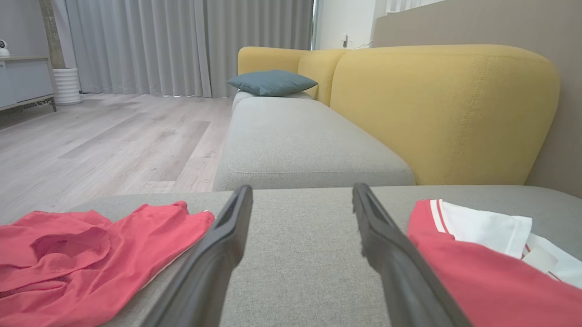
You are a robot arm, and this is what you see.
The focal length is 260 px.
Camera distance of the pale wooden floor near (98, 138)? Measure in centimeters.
178.9 cm.
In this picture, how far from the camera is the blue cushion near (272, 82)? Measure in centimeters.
Approximately 169.2 cm.
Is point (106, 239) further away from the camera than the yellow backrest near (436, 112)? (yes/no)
no
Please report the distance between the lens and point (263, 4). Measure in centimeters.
About 330.8 cm from the camera.
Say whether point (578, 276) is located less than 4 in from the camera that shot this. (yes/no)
no
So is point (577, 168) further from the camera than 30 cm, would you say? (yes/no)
yes
